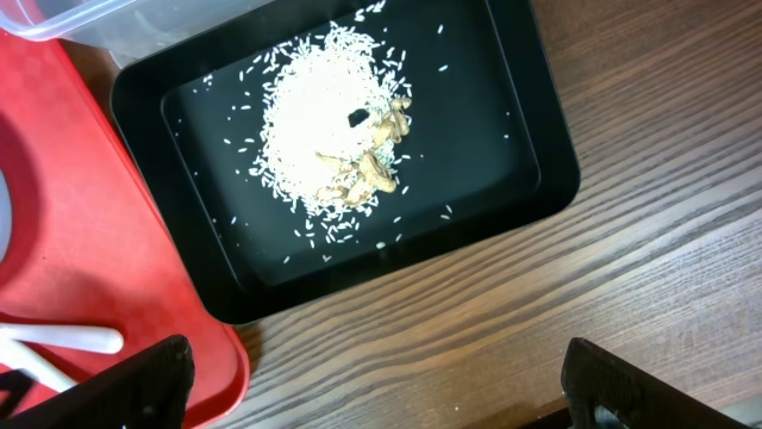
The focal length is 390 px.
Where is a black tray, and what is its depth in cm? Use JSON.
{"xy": [504, 179], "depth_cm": 28.5}
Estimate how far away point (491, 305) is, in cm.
30.4
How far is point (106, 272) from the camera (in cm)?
30.6
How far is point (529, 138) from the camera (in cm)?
27.8
